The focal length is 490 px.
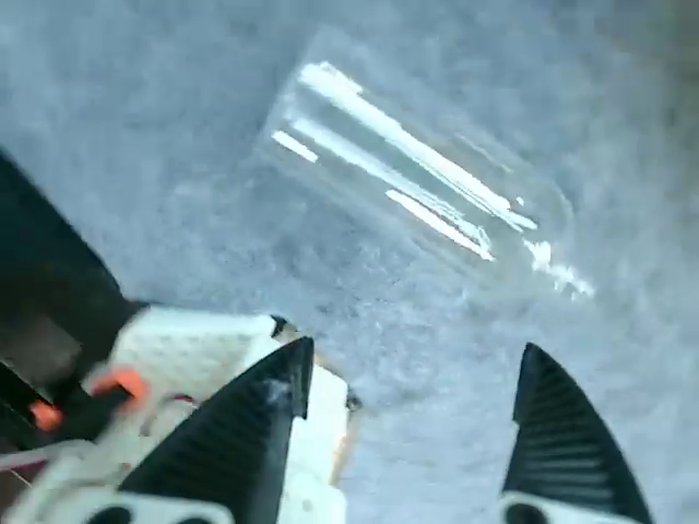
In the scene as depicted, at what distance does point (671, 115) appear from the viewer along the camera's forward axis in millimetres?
153

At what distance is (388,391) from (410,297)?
50 millimetres

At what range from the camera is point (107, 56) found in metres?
0.159

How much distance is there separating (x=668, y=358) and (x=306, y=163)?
16.0 centimetres

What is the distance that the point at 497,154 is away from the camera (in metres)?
0.163

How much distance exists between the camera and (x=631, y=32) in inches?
5.64

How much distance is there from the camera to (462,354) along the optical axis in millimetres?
202

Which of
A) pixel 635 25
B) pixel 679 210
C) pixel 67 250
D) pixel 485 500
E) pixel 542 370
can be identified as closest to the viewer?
pixel 542 370

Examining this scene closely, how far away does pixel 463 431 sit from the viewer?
0.223 m

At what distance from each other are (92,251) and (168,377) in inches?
2.26

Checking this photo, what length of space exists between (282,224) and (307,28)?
0.066 meters

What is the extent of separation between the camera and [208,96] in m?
0.163

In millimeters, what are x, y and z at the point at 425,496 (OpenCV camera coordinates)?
(31, 116, 245)

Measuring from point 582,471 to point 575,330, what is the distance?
0.391 feet

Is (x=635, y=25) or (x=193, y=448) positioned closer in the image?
(x=193, y=448)

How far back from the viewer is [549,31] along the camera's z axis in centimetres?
14.5

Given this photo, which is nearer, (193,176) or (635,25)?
(635,25)

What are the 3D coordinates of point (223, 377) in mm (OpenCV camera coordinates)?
(-55, 45, 194)

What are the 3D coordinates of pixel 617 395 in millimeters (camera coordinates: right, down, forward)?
(106, 55, 206)

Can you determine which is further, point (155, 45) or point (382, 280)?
point (382, 280)

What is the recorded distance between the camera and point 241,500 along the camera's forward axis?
0.267 ft

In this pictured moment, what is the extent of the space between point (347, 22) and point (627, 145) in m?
0.096

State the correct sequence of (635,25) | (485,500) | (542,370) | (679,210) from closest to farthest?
(542,370) → (635,25) → (679,210) → (485,500)
